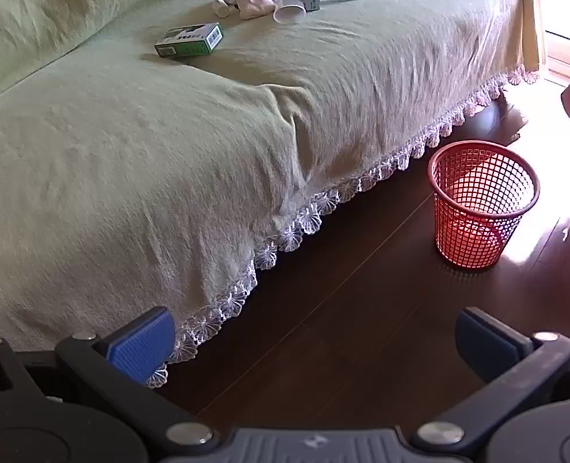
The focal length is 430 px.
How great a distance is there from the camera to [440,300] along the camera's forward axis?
2.461 ft

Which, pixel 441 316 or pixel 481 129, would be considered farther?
pixel 481 129

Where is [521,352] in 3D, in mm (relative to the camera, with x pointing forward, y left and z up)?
(92, -58, -31)

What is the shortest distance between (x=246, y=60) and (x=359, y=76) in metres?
0.176

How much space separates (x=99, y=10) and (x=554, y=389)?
0.949 m

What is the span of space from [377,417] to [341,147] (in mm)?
437

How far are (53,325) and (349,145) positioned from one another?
51.1 cm

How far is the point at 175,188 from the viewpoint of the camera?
46.7 cm

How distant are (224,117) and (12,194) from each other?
0.923 feet

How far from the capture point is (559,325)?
657mm

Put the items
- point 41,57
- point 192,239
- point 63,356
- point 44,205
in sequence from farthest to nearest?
point 41,57 > point 192,239 > point 44,205 > point 63,356

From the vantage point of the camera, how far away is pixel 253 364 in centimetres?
71.4

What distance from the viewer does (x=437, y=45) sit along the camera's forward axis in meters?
0.720

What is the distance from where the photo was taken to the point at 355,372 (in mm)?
683

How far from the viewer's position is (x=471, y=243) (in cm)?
72.3

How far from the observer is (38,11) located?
670 millimetres

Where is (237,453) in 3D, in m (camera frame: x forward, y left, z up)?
(0.060, 0.008, -0.034)

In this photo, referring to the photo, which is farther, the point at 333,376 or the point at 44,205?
the point at 333,376

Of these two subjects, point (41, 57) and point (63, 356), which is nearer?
point (63, 356)

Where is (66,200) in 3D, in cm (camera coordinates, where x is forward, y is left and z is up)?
(42.7, 24.0, 3.2)

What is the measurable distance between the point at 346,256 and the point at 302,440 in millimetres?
799

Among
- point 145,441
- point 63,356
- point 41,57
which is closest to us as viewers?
point 145,441

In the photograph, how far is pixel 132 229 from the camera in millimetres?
441
